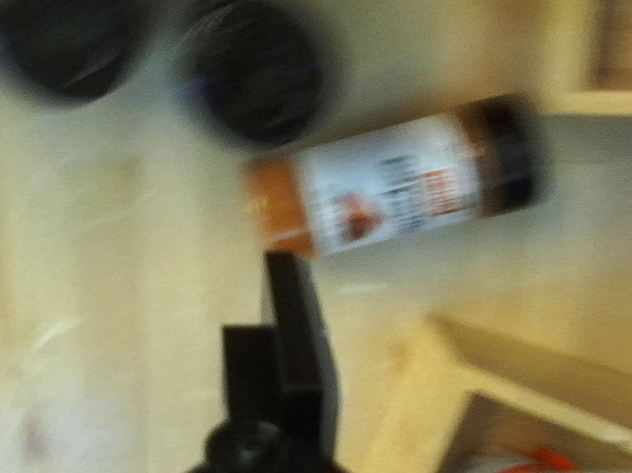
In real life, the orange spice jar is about 10.5 centimetres long.
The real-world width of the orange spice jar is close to 3.9 centimetres.
